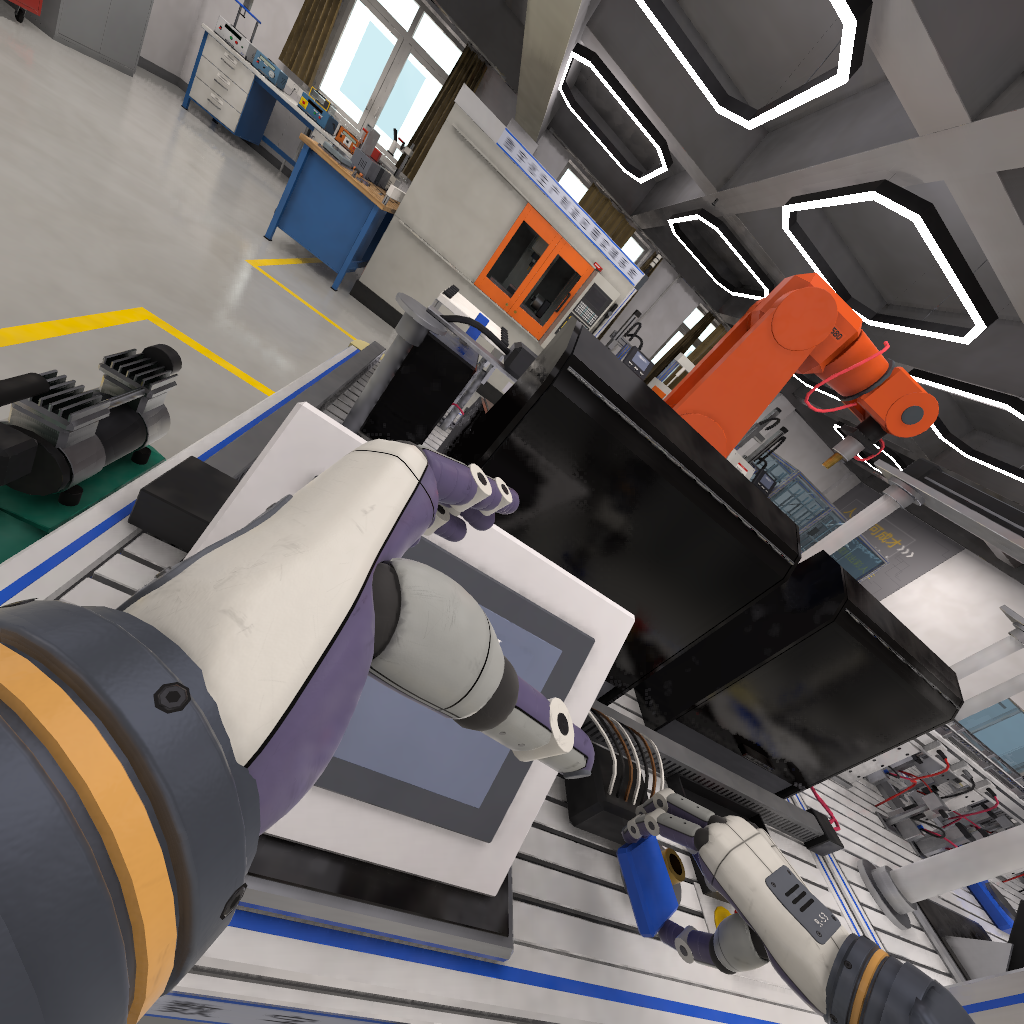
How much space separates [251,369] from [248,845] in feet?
8.000

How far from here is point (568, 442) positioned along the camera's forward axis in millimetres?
410

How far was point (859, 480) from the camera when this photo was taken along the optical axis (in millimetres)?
8355

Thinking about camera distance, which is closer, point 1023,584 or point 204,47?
point 204,47

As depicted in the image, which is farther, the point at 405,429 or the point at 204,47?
the point at 204,47

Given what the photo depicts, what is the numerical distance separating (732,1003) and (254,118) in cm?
758.1

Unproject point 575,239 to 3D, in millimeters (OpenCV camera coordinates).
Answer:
(556, -2384, 3744)

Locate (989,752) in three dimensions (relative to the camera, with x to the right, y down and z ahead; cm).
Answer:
(151.3, 76.2, 135.6)

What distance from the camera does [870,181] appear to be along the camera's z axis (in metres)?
2.291

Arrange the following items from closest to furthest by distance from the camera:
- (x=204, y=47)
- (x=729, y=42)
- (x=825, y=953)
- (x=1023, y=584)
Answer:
1. (x=825, y=953)
2. (x=729, y=42)
3. (x=204, y=47)
4. (x=1023, y=584)

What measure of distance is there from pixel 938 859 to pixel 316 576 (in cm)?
118.4

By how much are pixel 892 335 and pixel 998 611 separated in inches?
187.88

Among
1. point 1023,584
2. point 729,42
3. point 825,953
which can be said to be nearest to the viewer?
point 825,953

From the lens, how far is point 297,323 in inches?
108.26

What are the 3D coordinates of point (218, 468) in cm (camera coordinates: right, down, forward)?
(-29.2, -4.3, 42.6)

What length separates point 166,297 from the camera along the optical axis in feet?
6.595

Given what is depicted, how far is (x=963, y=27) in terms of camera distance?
5.053ft

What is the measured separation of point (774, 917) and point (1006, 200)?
2.936 m

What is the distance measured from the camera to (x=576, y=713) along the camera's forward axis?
0.350 m

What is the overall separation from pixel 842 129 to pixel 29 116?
15.047 ft

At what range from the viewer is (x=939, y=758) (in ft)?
3.333

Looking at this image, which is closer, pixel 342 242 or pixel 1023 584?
pixel 342 242

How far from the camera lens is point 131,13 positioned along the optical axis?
391.4cm
